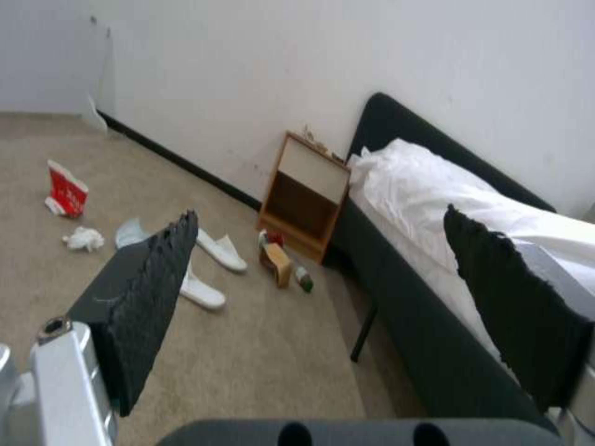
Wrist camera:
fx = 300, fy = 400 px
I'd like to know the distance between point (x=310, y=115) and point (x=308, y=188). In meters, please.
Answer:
0.421 meters
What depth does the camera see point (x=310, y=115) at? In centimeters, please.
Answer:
It's 187.4 centimeters away.
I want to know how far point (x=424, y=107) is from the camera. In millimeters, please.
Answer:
Close to 1900 millimeters.
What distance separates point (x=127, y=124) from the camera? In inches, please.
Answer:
71.2 inches, roughly.
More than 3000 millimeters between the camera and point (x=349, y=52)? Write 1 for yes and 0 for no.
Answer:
0
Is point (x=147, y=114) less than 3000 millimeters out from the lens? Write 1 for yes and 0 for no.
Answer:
1
